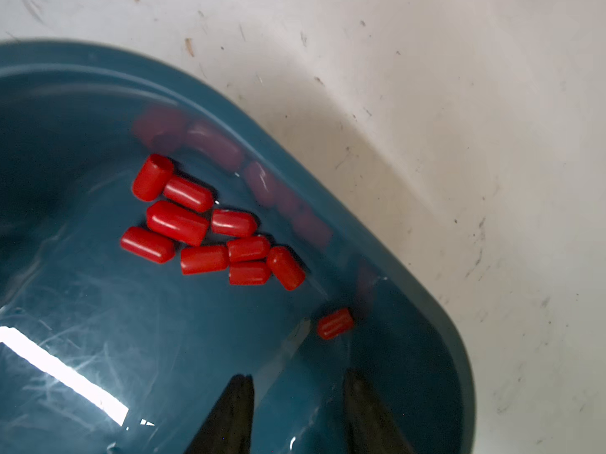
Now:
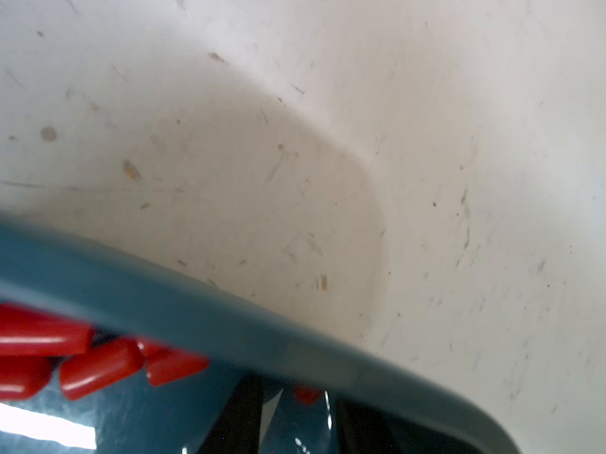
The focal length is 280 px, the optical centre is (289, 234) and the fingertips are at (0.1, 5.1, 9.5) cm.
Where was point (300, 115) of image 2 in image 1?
[365, 130]
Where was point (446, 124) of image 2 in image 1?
[476, 161]
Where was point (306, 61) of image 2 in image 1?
[377, 94]
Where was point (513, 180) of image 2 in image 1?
[528, 221]
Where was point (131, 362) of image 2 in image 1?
[222, 261]
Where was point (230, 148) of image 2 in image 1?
[314, 141]
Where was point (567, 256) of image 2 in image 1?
[573, 302]
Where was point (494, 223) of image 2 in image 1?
[506, 252]
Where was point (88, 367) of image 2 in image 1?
[196, 255]
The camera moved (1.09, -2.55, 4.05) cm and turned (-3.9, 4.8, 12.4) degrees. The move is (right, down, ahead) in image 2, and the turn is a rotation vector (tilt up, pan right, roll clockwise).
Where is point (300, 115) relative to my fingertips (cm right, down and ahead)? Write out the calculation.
Same point in image 1: (365, 130)
Lens distortion: small, but non-square pixels can throw off triangulation
Depth ≈ 10.7 cm
Right of the camera ≈ 0.4 cm
Down from the camera ≈ -4.2 cm
From the fingertips = (right, down, depth) − fingertips = (0.4, -4.2, 10.7) − (0.1, 5.1, 9.5) = (0.3, -9.3, 1.2) cm
Between the fingers? no
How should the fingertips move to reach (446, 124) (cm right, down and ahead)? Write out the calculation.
Same point in image 1: (476, 161)
Lens distortion: small
Corrected for the turn = (476, 161) rotated by (3.9, -4.8, -12.4) degrees = (427, 109)
Shift in x = 427 − 446 = -19 px
Pixels from centre = 427 − 289 = 138 px
Depth = (focal length × move right − pixels from centre × move ahead) ÷ shift = (280 × 1.09 − 138 × 4.05) ÷ (-19) = (305.2 − 558.9) ÷ (-19) = -253.7 ÷ (-19) = 13.4 cm
Right of the camera ≈ 7.5 cm
Down from the camera ≈ -4.9 cm
From the fingertips = (right, down, depth) − fingertips = (7.5, -4.9, 13.4) − (0.1, 5.1, 9.5) = (7.4, -10.0, 3.9) cm
Between the fingers? no
